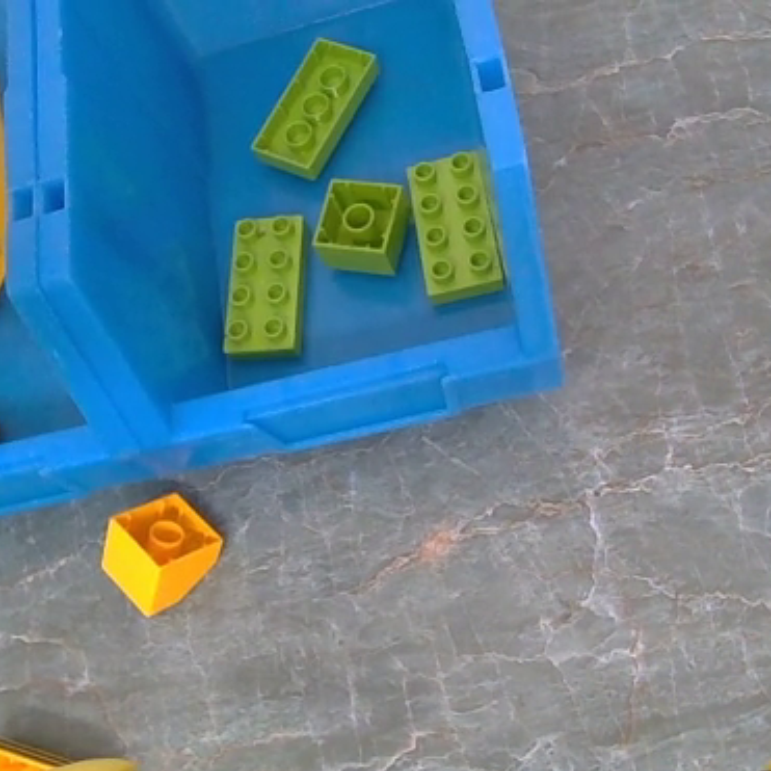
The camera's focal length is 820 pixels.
(1) Moving the blue bin near [138, 98] which way, right or left, would make it less off-centre in the picture?
Solution: Right.
(2) Hooking the blue bin near [138, 98] and towing it leftward across the picture would take it which way, away from the centre or toward the centre?
Solution: Away from the centre.
